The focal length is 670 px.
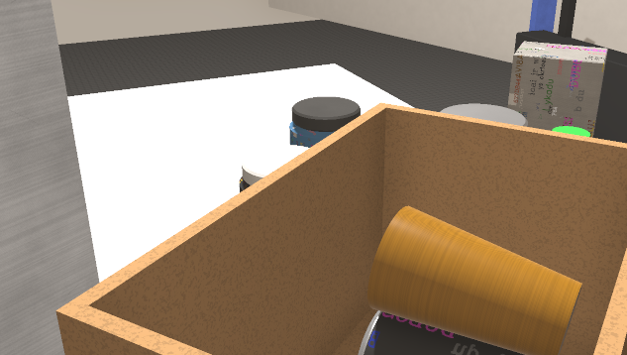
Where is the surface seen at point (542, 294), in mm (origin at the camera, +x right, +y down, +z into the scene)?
(122, 62, 357)

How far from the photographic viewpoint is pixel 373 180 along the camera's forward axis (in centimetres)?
50.2

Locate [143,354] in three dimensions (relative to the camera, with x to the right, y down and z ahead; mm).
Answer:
(-63, 65, 251)

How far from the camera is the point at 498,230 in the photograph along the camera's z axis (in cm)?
48.4

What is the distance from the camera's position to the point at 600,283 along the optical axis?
1.503 feet

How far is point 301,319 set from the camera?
0.443m

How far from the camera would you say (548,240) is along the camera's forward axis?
0.467 meters

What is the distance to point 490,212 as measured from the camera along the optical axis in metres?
0.482

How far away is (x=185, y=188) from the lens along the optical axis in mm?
771

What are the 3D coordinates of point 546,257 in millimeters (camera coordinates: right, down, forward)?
(164, 56, 472)

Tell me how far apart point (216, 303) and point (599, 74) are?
1.411ft

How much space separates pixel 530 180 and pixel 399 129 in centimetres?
10.0

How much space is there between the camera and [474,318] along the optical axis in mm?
367

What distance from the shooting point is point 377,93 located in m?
1.088

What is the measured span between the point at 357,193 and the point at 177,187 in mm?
348

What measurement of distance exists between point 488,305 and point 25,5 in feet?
0.953

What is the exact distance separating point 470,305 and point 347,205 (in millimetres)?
130
